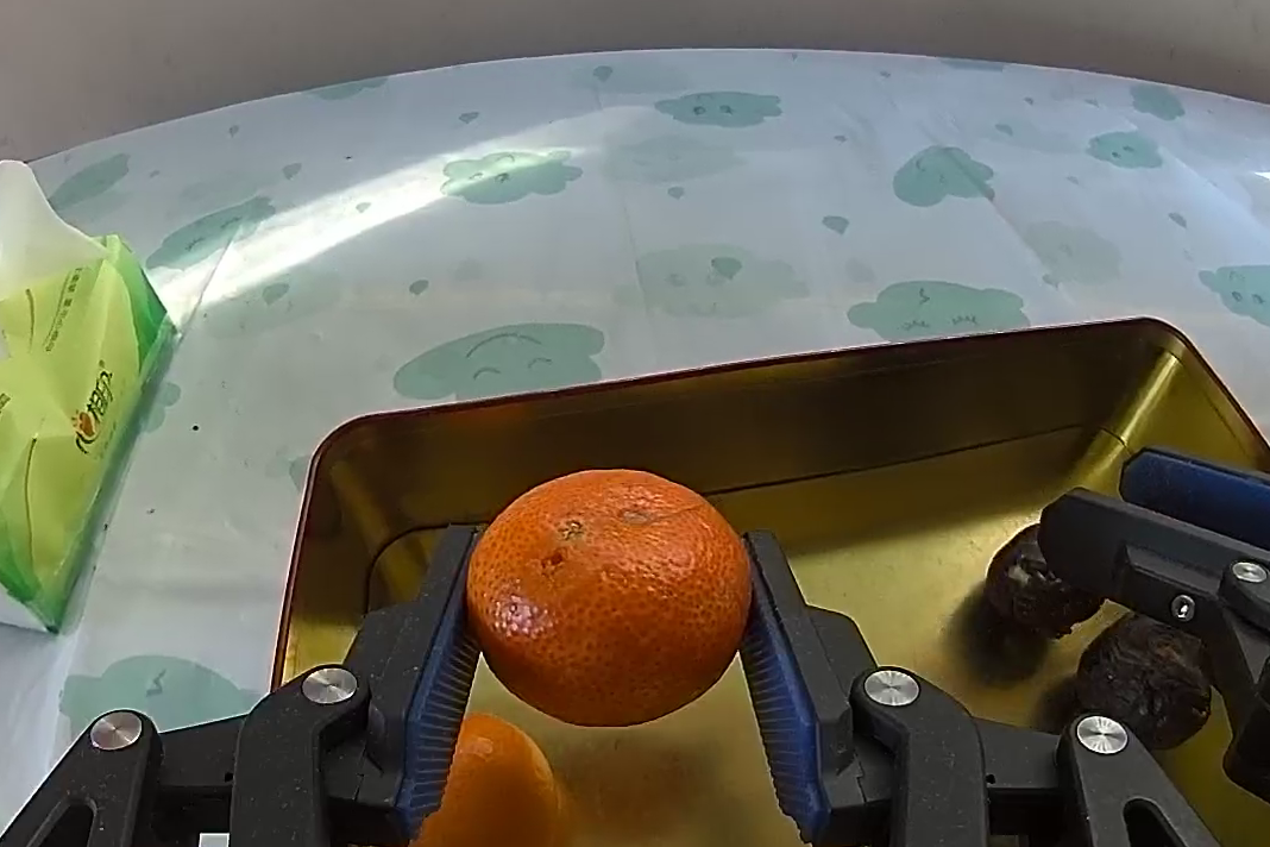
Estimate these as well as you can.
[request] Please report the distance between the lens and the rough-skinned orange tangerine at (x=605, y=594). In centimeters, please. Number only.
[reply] 8.9
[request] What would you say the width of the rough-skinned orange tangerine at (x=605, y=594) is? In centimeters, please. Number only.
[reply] 3.9
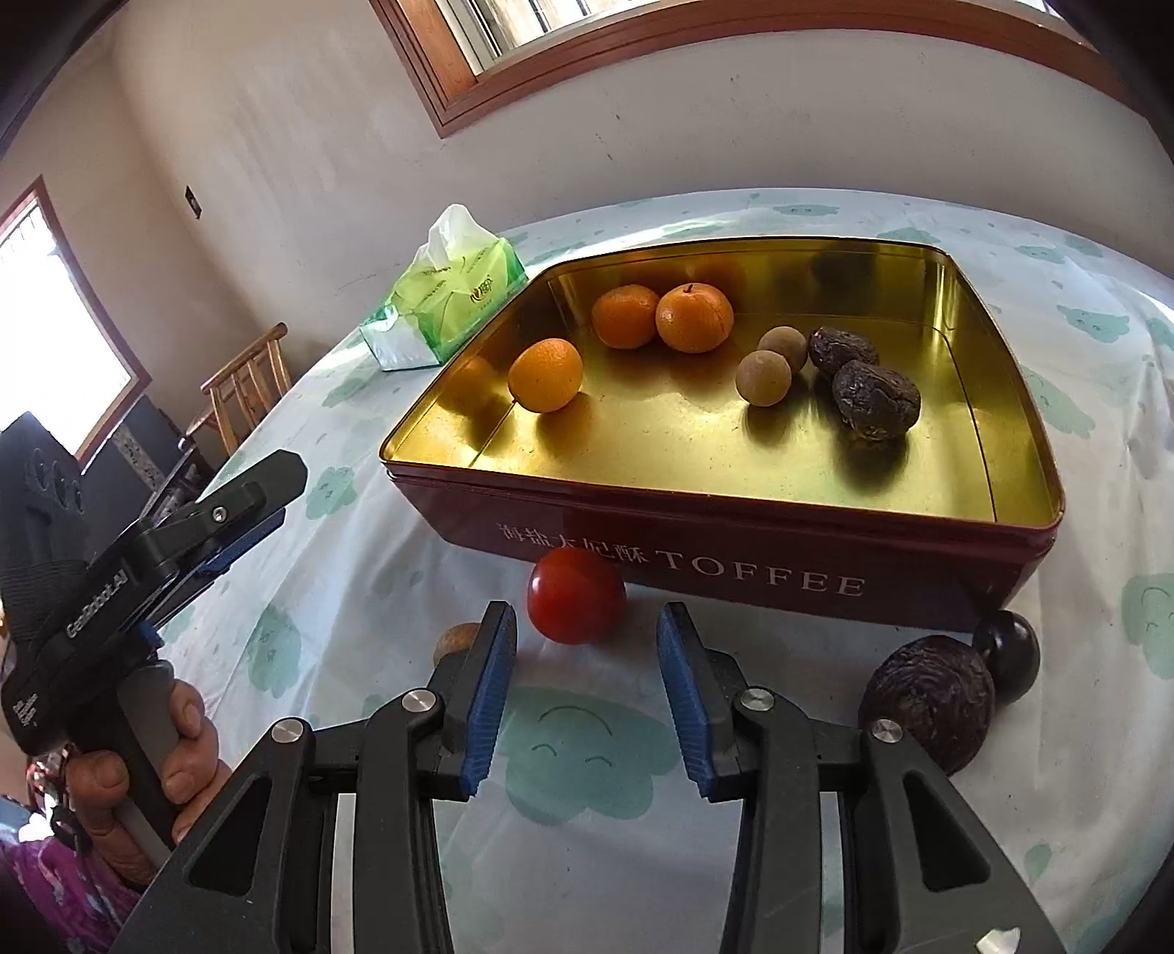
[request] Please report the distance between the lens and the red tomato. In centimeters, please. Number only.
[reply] 13.0
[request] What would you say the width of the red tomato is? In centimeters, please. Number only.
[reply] 3.0
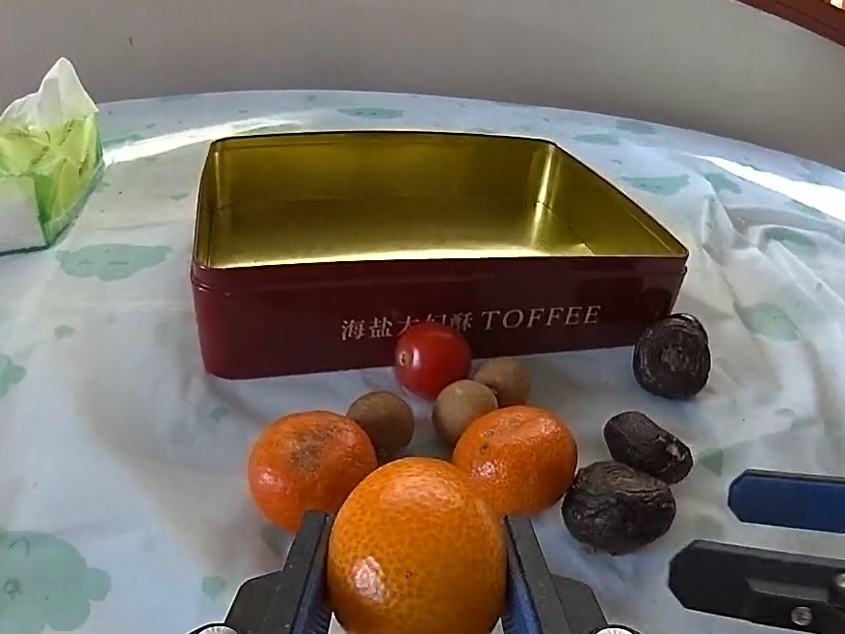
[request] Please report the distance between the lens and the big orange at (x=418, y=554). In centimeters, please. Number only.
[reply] 9.6
